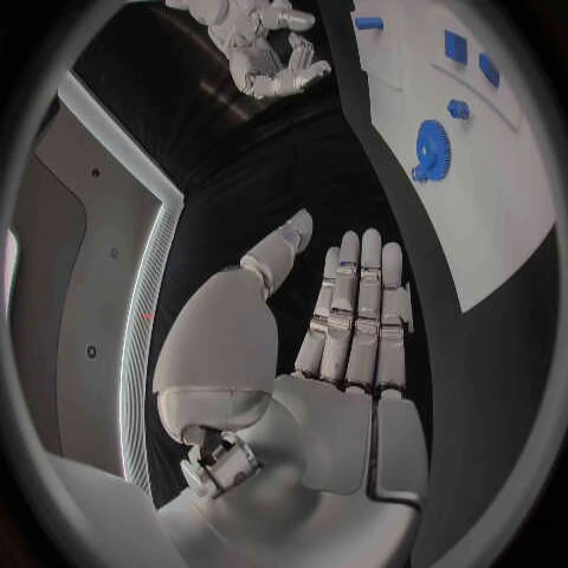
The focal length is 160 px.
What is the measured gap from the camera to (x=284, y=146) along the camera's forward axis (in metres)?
1.020

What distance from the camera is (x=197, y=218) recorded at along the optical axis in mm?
1237

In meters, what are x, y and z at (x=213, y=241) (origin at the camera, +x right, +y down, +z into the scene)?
(-0.491, -0.230, 1.021)

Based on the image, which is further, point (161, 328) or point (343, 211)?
point (161, 328)

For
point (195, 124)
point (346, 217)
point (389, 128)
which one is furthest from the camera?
point (195, 124)

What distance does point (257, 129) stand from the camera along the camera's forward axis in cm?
106.3

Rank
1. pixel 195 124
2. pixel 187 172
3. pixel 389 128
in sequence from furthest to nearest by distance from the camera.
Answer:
1. pixel 187 172
2. pixel 195 124
3. pixel 389 128

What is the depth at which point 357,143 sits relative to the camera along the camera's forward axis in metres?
0.761

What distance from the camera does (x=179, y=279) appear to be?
109.2 cm

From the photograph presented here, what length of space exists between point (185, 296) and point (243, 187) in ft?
2.449

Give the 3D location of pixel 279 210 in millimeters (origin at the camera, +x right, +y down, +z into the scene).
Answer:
(-32, -326, 851)

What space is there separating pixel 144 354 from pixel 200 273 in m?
0.802

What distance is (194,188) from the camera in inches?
58.23

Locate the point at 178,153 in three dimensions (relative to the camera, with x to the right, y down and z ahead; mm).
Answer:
(-1034, -1008, 1150)

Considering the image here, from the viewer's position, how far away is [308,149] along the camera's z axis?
910mm

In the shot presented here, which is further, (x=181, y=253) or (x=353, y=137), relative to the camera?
(x=181, y=253)

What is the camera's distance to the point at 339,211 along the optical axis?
2.297 ft

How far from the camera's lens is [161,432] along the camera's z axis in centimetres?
67.2

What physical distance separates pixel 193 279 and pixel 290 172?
2.820 ft

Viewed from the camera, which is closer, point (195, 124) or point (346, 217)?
point (346, 217)

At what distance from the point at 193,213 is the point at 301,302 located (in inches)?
49.81

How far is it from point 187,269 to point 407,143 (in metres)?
1.299

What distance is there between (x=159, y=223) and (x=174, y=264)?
44.6 centimetres
